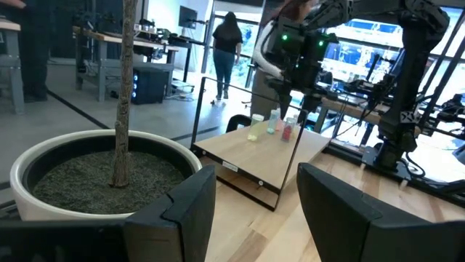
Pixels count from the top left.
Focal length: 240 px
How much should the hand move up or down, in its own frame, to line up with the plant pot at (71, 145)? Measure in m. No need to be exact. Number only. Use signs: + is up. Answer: -0.02
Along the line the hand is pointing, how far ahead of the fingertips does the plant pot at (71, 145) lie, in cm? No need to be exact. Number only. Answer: 8
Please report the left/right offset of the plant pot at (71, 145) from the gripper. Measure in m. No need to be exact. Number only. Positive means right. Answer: -0.15
